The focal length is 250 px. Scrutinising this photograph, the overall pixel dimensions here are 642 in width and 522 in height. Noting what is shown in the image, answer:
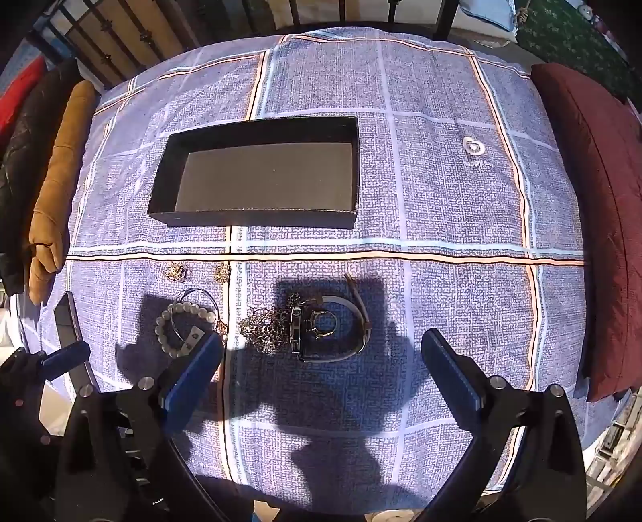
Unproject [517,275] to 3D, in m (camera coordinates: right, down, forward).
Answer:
(0.200, 0.016, 0.190)

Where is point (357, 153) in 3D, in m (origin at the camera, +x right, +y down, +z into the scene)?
(0.032, -0.090, 0.196)

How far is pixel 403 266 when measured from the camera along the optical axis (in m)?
0.21

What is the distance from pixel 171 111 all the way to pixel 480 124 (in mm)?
414

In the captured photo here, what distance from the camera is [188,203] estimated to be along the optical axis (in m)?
0.24

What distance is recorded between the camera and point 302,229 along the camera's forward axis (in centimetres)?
22.5

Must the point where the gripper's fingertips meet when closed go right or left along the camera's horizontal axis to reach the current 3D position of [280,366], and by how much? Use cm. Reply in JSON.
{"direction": "left", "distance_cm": 3.5}

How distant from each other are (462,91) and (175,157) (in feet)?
1.20

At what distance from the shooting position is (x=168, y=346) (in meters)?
0.20

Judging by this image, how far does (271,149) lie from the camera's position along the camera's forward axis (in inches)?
9.47

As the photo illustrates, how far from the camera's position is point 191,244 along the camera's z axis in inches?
9.08

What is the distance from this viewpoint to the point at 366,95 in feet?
0.80

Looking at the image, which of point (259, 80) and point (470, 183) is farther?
point (259, 80)

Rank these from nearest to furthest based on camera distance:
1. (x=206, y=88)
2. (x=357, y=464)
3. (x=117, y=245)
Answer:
(x=357, y=464), (x=117, y=245), (x=206, y=88)

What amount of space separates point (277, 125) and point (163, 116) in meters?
0.21

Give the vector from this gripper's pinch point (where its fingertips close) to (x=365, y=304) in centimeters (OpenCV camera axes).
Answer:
(3.7, 0.1, 7.3)

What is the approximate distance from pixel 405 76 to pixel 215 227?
11.84 inches

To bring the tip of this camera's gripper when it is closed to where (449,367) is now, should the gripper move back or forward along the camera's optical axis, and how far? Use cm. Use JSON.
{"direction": "back", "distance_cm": 4.8}

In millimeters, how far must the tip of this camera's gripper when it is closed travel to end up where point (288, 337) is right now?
86

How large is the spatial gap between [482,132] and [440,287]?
7.82 inches

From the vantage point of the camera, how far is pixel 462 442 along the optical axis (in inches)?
6.32

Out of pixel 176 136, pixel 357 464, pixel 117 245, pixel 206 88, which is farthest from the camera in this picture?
pixel 206 88

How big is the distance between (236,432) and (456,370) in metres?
0.21

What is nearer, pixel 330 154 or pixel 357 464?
pixel 357 464

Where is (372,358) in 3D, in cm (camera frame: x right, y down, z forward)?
(4.4, 8.2, 19.1)

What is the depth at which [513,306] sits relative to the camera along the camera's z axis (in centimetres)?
18.3
